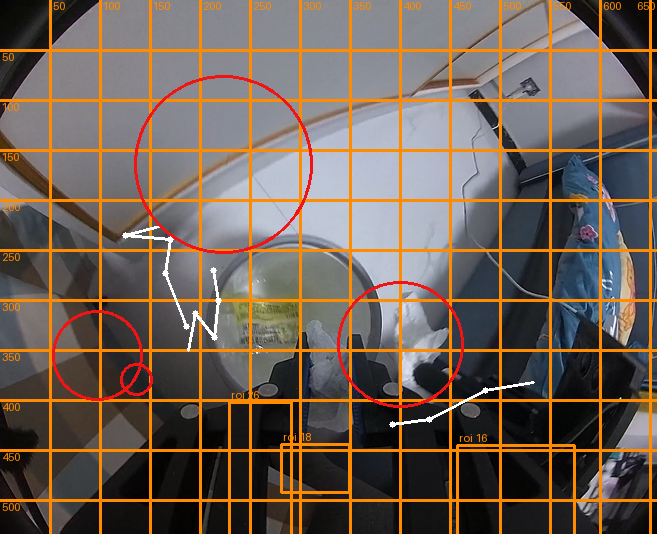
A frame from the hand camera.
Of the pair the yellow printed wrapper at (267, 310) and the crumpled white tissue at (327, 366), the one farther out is the yellow printed wrapper.
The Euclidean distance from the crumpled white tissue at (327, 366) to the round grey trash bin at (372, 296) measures 204 mm.
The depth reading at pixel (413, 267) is 605 mm.
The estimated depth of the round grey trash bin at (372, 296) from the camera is 300 mm.
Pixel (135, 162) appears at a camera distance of 185 mm.
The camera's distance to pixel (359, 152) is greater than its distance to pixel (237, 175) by 156 mm.
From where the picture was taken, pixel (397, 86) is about 442 mm away.
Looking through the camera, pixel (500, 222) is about 811 mm away.
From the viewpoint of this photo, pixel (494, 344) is 412 mm away.
